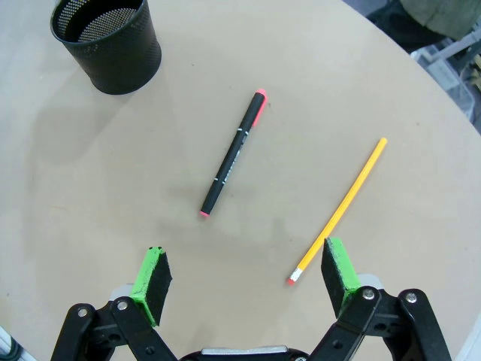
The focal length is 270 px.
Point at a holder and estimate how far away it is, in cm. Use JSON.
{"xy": [109, 41], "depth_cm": 15.8}
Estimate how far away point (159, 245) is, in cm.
23.6
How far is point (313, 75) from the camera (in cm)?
27.2
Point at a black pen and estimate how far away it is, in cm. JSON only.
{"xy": [234, 154], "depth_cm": 24.5}
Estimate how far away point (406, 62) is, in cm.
29.5
